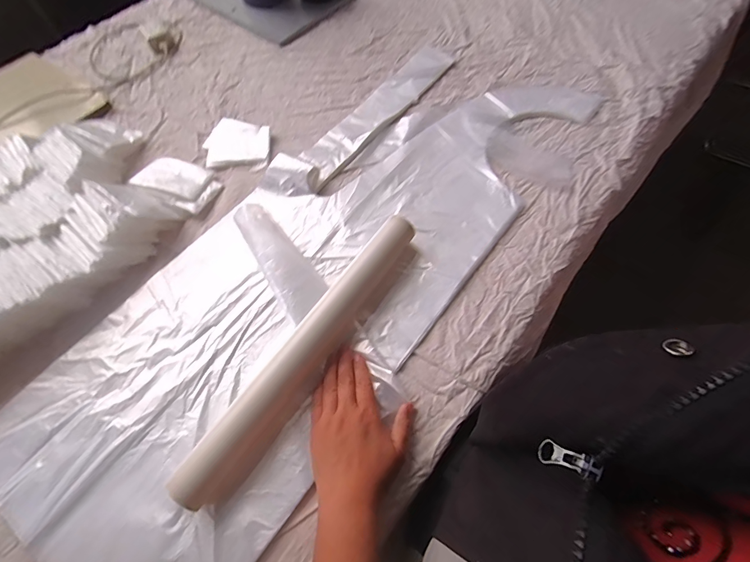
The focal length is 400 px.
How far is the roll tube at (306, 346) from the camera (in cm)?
42.5
